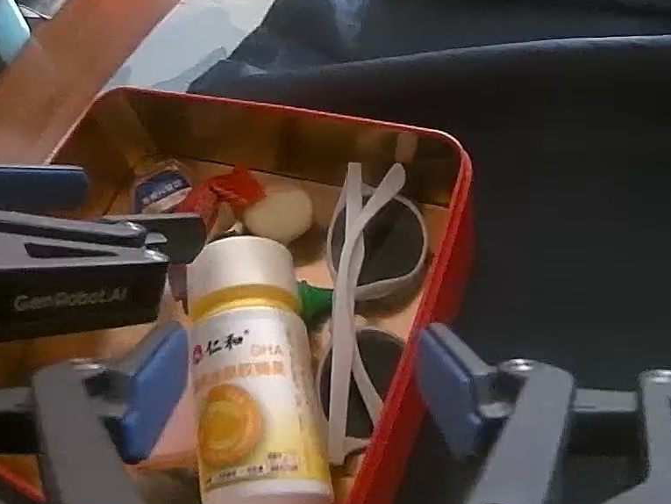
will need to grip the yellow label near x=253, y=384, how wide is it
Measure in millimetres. 43 millimetres
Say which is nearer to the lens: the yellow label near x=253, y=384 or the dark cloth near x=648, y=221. the yellow label
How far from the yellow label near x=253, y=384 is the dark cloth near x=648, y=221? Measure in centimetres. 19.1 centimetres
